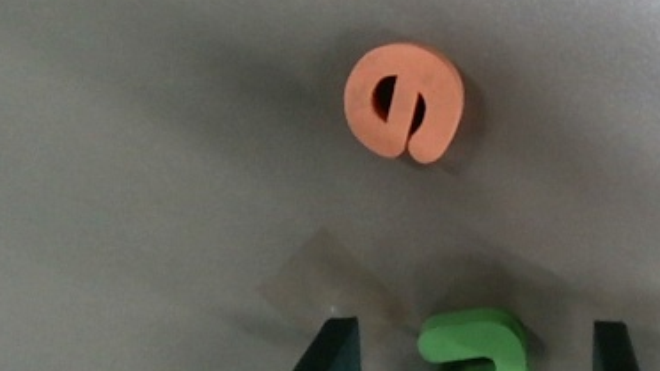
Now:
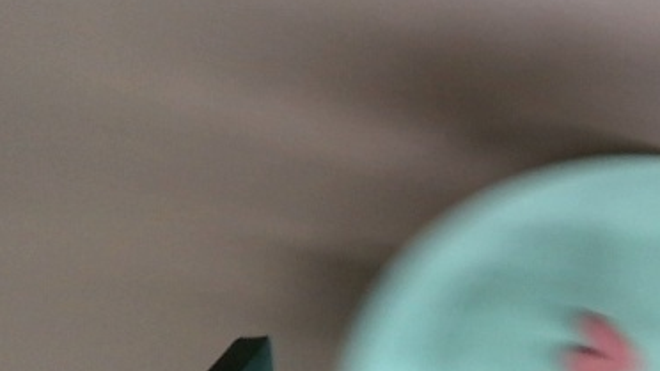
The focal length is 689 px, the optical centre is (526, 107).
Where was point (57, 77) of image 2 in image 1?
out of view
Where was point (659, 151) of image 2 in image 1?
out of view
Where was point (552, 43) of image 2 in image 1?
out of view
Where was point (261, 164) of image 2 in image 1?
out of view
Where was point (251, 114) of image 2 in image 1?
out of view
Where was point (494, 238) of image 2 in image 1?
out of view
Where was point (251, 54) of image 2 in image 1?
out of view
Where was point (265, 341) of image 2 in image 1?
on the gripper
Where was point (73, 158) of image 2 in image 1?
out of view
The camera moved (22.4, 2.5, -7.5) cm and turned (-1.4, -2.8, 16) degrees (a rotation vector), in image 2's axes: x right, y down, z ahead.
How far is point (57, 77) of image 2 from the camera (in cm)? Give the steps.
In image 1: out of view, so can't triangulate
Depth by eye: about 23.3 cm
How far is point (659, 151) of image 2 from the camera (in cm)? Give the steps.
In image 1: out of view, so can't triangulate
Depth by eye: about 23.3 cm
